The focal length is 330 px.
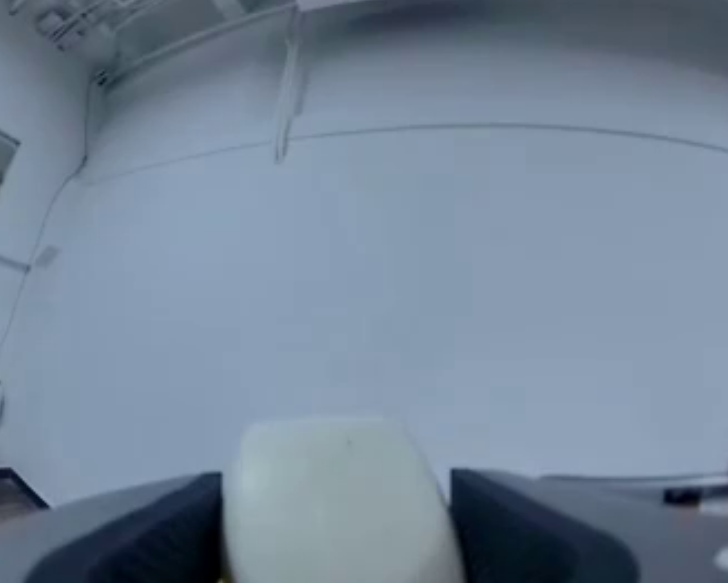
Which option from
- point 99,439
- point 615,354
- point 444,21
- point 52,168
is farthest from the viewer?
point 52,168

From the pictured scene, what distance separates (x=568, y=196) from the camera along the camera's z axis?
102.8 cm

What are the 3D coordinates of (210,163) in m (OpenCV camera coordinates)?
(-0.699, -0.608, 1.415)

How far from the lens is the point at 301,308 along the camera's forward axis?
3.657 ft

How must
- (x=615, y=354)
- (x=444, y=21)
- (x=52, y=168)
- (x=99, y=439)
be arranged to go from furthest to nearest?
(x=52, y=168) → (x=444, y=21) → (x=99, y=439) → (x=615, y=354)

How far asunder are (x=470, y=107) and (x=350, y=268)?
77.8 cm

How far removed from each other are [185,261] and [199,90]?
42.46 inches

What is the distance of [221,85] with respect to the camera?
5.132 feet

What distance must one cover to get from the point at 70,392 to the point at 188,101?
5.544 feet

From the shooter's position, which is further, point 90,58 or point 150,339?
point 90,58

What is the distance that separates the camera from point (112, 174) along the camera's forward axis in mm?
1608

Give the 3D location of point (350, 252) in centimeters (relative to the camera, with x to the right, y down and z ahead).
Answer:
(-4.4, -13.3, 113.5)

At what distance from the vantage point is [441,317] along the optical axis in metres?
1.013

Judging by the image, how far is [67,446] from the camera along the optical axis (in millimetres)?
1154

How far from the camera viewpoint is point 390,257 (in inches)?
43.31

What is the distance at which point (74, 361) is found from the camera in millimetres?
1275

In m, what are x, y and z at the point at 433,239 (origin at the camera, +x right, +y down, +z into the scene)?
(0.224, -0.170, 1.087)

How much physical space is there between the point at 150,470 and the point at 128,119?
2087mm

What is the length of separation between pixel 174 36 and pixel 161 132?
727 mm

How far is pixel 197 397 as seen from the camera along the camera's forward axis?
3.617 feet

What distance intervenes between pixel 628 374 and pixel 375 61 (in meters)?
1.552

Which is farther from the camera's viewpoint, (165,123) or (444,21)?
(165,123)

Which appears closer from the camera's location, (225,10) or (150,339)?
(150,339)
